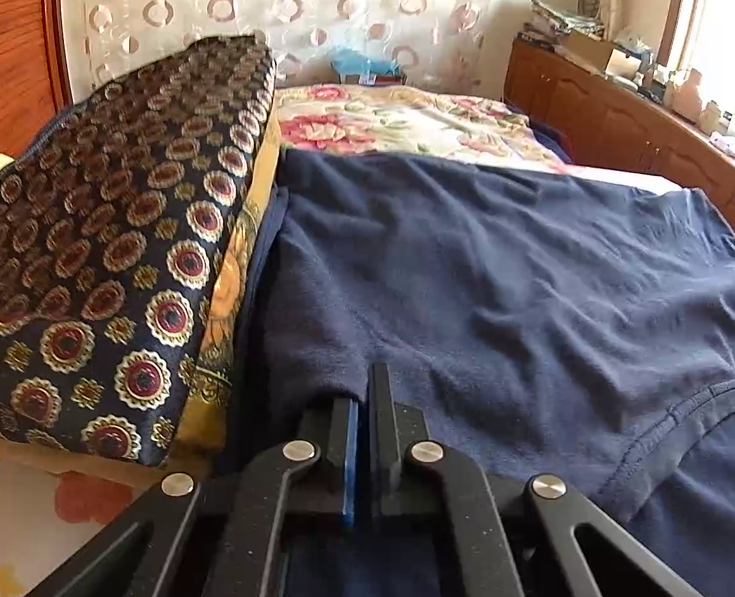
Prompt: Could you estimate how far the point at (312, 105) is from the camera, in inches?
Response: 41.9 inches

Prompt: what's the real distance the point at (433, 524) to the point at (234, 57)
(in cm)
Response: 28.9 centimeters

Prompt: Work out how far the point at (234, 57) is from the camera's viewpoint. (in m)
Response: 0.228 meters

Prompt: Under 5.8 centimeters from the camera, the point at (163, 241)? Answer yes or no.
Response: no

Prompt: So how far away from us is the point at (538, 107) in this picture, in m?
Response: 1.723 meters

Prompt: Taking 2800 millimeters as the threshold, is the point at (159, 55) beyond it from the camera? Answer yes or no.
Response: no

